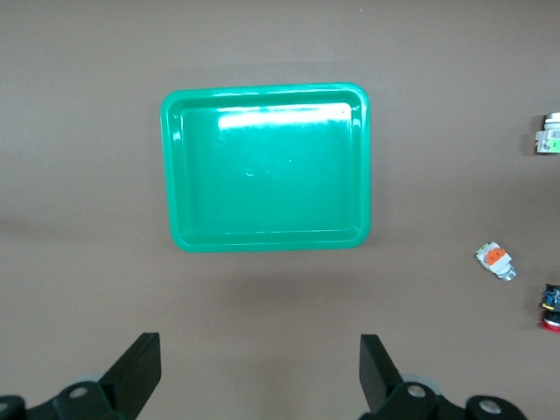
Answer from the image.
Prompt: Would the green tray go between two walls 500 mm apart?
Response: Yep.

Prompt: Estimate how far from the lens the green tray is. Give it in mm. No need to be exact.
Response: Estimated at 573 mm.

